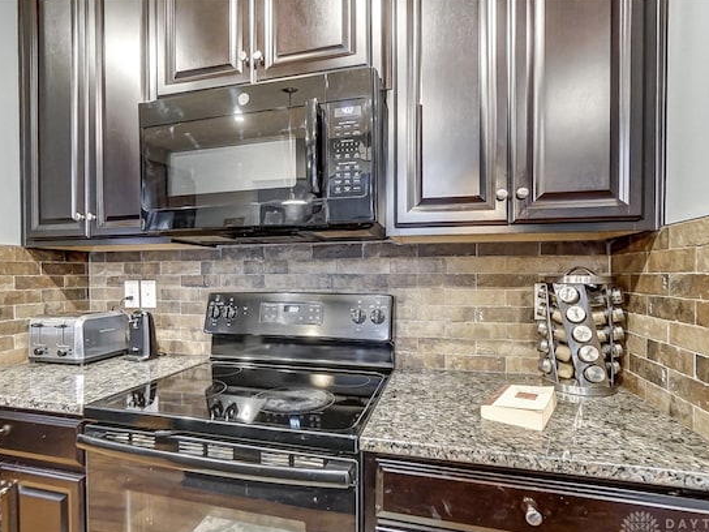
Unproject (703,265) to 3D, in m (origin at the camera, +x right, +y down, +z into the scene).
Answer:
(0.75, 0.00, 0.88)

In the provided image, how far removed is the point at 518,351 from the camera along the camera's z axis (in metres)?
1.45

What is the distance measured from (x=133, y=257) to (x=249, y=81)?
3.43 ft

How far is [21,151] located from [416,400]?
70.1 inches

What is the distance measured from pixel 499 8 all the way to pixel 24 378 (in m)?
1.93

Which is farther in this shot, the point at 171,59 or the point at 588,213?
the point at 171,59

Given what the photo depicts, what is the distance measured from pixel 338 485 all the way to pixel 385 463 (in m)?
0.11

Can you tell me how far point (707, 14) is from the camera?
0.89 meters

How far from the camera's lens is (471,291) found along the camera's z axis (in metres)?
1.49

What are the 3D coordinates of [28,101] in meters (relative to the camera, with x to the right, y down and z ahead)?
(-1.29, -0.65, 1.58)

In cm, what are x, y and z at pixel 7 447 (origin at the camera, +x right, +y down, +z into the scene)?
(-103, 54, 117)

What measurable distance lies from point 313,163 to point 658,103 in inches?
36.0

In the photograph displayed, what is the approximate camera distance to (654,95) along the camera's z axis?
41.8 inches

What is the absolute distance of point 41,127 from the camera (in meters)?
1.57

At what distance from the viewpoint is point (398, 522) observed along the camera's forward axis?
876 mm

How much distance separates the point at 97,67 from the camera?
149cm

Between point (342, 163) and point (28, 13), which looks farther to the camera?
point (28, 13)

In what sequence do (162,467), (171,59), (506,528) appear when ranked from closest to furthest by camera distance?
(506,528) → (162,467) → (171,59)

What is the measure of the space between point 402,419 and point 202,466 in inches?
19.8

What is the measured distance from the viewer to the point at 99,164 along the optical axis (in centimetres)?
149

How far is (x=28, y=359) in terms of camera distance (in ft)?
5.35

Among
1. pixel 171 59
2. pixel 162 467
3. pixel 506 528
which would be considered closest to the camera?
pixel 506 528

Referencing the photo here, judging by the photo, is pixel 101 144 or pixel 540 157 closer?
pixel 540 157
